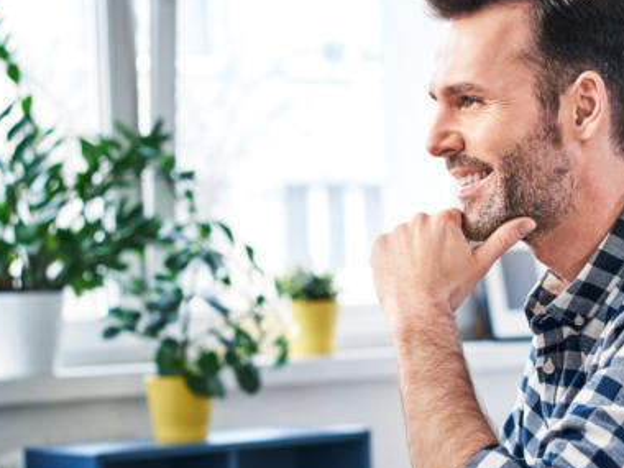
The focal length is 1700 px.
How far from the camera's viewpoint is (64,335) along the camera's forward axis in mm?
4069

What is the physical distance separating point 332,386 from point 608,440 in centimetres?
294

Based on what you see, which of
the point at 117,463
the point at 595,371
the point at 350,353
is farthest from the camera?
the point at 350,353

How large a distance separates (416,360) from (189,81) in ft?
9.33

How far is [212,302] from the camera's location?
12.3ft

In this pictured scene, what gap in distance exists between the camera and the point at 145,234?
3.72 meters

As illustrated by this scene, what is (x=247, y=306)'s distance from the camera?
14.6 ft

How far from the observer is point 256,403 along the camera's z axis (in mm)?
4200

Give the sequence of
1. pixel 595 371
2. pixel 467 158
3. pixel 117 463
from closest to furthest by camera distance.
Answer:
pixel 595 371 < pixel 467 158 < pixel 117 463

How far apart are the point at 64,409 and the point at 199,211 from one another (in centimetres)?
75

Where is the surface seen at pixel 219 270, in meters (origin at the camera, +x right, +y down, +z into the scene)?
(-0.22, 0.09, 4.00)

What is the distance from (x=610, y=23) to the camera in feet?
6.37

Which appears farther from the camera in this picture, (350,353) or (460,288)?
(350,353)

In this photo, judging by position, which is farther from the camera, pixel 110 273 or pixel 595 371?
pixel 110 273

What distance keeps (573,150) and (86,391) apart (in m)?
2.11

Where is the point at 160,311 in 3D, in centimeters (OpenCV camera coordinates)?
(-33, 17, 370)

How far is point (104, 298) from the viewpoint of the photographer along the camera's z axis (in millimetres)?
4203

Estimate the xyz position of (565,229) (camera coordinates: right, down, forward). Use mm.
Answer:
(282, -5, 1882)

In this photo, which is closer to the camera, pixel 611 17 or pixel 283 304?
pixel 611 17

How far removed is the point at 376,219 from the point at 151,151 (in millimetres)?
1159

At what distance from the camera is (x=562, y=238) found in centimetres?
189

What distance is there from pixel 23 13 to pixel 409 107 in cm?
127

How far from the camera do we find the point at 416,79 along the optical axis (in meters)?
4.90
